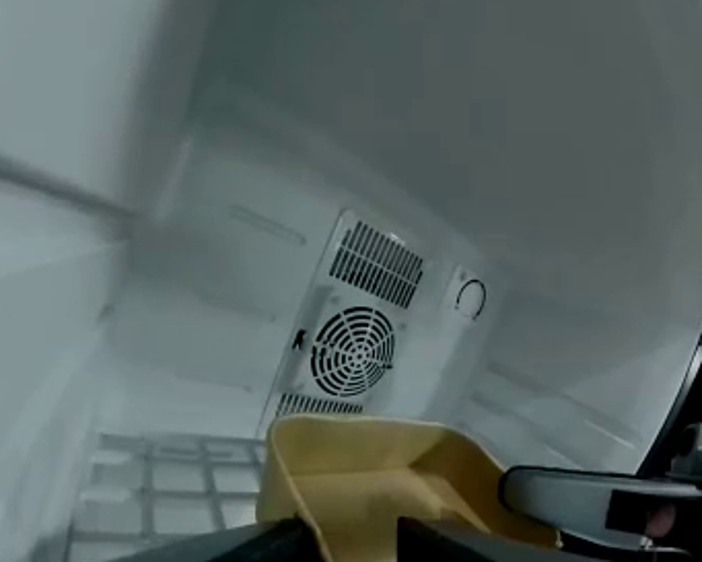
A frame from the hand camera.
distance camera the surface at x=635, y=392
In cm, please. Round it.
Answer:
20cm
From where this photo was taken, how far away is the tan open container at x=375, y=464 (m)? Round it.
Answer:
0.15m
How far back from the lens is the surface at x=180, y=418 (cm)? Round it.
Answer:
19cm
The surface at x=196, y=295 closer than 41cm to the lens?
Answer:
yes
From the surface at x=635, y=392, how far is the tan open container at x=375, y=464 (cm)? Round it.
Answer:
24cm
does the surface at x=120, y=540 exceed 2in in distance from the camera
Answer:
yes
